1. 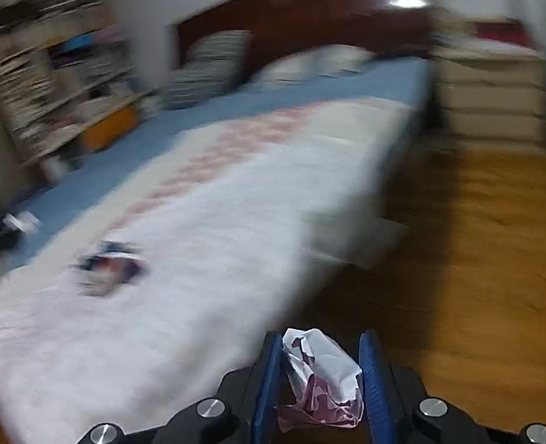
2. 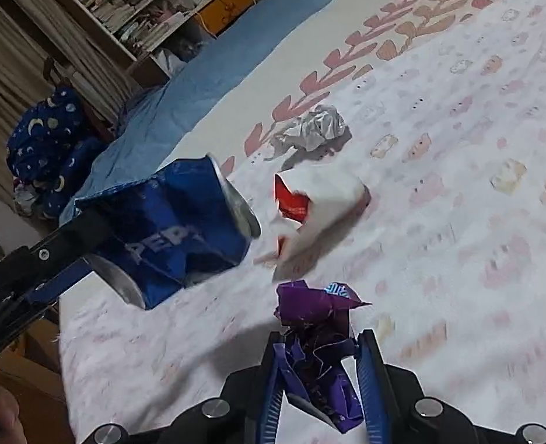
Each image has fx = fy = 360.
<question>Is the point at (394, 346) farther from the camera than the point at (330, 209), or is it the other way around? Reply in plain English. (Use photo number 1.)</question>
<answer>In terms of distance to the camera, between the point at (394, 346) and the point at (330, 209) the larger belongs to the point at (394, 346).</answer>
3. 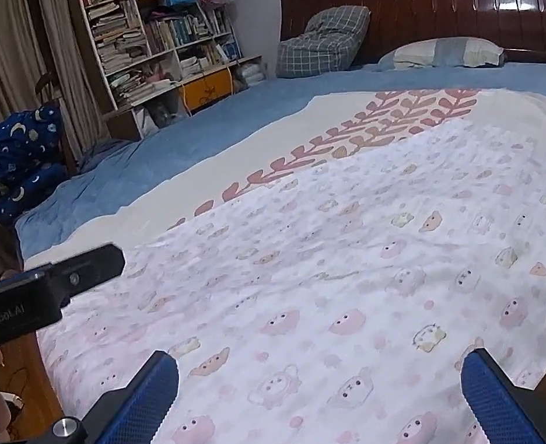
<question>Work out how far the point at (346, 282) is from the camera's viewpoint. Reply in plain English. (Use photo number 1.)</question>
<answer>The z-distance from the camera to the point at (346, 282) is 1.115 metres.</answer>
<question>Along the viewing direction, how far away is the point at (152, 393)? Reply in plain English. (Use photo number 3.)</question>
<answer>The point at (152, 393) is at a depth of 0.095 metres.</answer>
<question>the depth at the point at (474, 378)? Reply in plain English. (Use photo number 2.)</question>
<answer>From the lens, the point at (474, 378) is about 0.136 metres away.</answer>
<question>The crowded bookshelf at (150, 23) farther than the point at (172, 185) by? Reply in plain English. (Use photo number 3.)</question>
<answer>The crowded bookshelf at (150, 23) sits deeper in the scene than the point at (172, 185), by 1.328 metres.</answer>
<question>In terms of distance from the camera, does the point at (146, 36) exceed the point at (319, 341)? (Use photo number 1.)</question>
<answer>Yes.</answer>
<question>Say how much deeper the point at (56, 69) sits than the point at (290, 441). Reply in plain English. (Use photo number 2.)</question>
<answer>Along the viewing axis, the point at (56, 69) lies beyond the point at (290, 441) by 1.626 metres.</answer>
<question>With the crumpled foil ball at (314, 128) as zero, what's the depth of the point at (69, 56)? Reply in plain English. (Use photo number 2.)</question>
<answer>The point at (69, 56) is farther from the camera than the crumpled foil ball at (314, 128) by 1.483 metres.</answer>
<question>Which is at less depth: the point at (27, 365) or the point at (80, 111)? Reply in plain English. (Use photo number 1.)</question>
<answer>Between the point at (27, 365) and the point at (80, 111), the one that comes first in depth is the point at (27, 365).</answer>
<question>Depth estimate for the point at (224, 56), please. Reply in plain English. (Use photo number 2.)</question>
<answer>The point at (224, 56) lies at roughly 1.132 metres from the camera.</answer>
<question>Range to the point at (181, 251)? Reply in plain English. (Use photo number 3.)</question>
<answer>The point at (181, 251) lies at roughly 0.534 metres from the camera.</answer>
